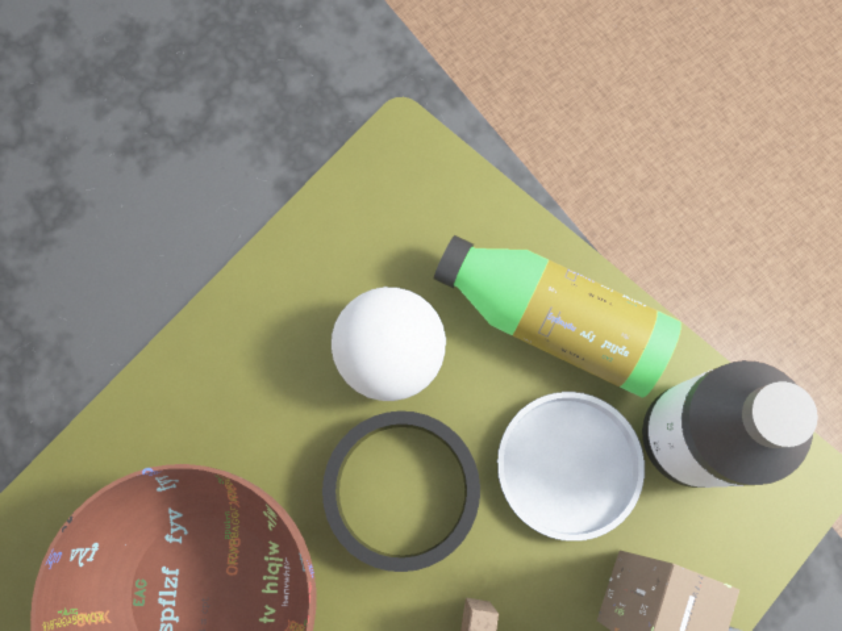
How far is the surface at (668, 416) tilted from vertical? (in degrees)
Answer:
about 0°
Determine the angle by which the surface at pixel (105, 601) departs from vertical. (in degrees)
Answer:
about 38°
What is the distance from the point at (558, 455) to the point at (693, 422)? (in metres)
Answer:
about 0.106 m
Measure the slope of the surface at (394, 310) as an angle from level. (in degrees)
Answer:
about 25°
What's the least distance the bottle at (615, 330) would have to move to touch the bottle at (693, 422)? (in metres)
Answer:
about 0.010 m
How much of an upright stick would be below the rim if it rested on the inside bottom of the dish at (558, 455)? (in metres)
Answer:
about 0.010 m
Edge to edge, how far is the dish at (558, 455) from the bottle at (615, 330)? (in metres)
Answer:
about 0.012 m
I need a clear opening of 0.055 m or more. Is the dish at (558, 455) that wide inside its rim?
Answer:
yes
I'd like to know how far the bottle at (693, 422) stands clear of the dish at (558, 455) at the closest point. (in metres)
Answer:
about 0.006 m
